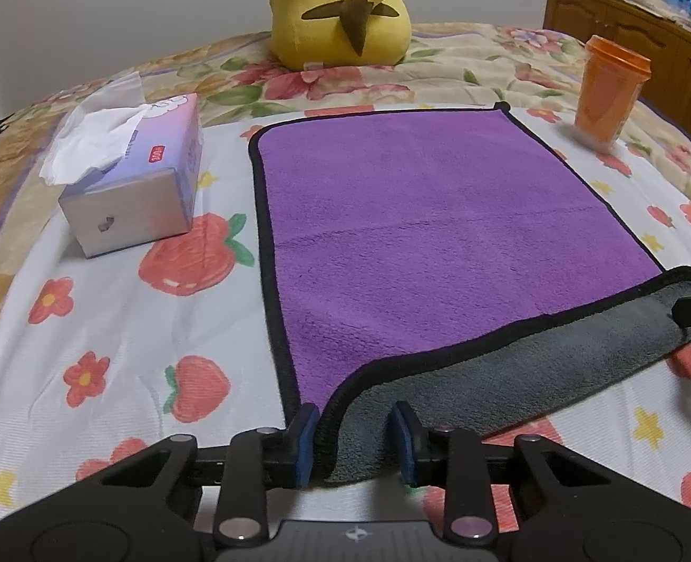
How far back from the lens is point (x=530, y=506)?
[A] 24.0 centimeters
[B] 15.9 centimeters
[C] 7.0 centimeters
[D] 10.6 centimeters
C
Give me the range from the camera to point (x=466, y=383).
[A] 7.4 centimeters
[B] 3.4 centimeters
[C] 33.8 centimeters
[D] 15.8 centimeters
D
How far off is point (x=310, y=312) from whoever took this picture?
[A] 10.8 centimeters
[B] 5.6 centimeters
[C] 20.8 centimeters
C
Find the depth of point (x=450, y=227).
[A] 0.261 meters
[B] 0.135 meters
A
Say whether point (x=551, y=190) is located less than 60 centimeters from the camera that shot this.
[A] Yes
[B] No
A
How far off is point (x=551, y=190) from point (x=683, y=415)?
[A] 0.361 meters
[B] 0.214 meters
B
